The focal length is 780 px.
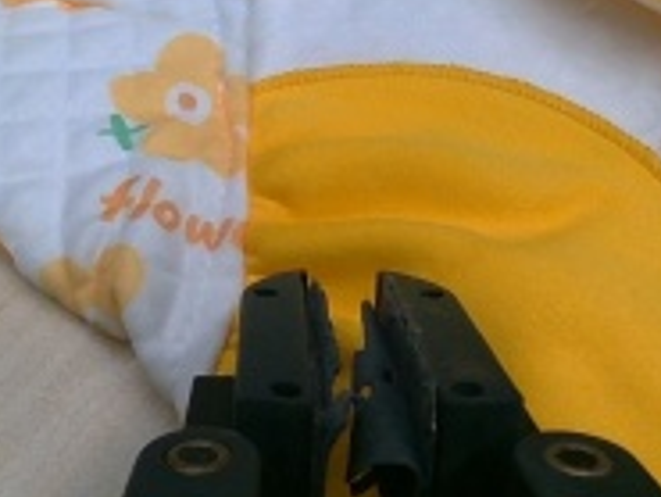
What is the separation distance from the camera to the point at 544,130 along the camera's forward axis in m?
0.13

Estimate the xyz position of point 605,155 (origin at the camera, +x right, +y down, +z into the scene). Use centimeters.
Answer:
(4.2, -1.4, 12.2)

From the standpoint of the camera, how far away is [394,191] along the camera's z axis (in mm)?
115

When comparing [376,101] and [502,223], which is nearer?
[502,223]

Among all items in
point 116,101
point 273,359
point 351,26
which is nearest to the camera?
point 273,359

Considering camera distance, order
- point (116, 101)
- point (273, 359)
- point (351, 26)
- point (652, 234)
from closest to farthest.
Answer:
point (273, 359) → point (652, 234) → point (116, 101) → point (351, 26)

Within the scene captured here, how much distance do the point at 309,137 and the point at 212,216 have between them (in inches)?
0.94

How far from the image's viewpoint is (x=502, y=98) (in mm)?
134

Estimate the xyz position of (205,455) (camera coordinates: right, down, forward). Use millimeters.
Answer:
(-11, 19, 69)

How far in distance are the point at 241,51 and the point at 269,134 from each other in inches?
0.82

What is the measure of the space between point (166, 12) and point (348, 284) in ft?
0.24

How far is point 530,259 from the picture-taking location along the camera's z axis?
0.10m

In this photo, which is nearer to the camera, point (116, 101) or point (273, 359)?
point (273, 359)

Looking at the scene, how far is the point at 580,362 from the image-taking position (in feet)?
0.31

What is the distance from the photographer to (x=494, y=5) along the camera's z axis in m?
0.17

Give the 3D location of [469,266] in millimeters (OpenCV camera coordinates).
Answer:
(18, 2, 102)

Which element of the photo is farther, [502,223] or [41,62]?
[41,62]

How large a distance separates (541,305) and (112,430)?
0.208ft

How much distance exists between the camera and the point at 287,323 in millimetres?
89

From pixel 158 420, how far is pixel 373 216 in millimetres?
44

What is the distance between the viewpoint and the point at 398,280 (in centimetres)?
9.9

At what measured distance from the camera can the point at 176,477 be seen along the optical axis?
0.07m

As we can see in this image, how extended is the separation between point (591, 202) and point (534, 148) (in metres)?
0.01
